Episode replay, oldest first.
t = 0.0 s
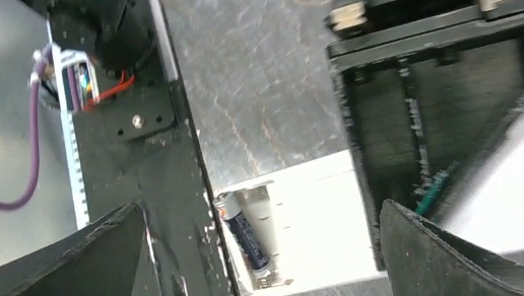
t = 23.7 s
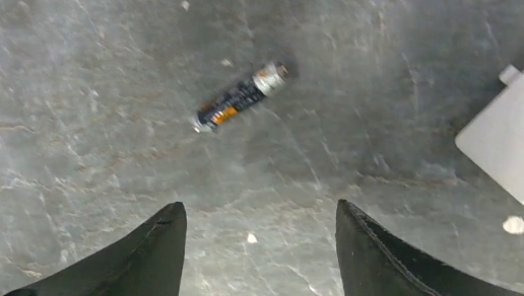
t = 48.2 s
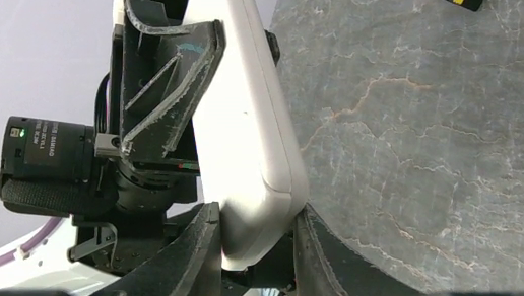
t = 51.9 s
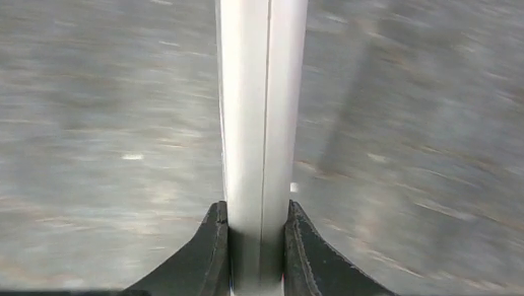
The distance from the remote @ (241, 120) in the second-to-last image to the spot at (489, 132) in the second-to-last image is 0.233 meters.
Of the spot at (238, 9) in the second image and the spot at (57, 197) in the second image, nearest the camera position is the spot at (238, 9) in the second image.
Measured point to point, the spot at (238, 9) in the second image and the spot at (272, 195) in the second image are 0.071 meters apart.
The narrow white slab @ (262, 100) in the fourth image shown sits 0.092 meters from the camera.
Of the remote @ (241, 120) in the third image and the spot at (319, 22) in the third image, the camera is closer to the remote @ (241, 120) in the third image.
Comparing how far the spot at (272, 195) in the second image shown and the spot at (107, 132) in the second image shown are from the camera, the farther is the spot at (107, 132) in the second image shown.
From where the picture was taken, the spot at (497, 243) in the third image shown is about 0.288 meters away.
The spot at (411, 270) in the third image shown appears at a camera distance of 0.351 meters.
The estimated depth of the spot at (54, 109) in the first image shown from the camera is 0.457 meters.
